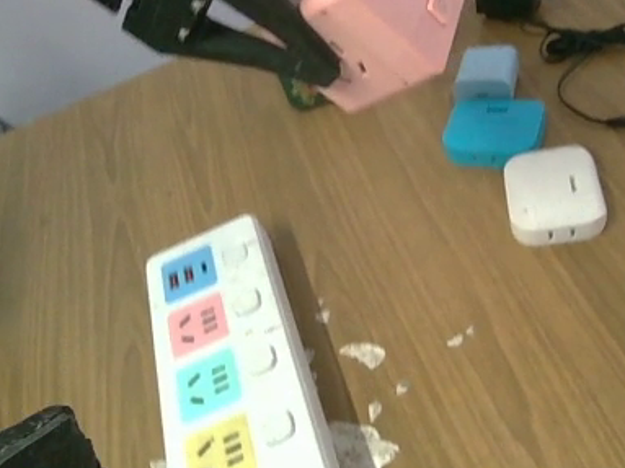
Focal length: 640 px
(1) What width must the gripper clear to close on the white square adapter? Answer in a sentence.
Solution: To grasp the white square adapter, the gripper must open about 56 millimeters.
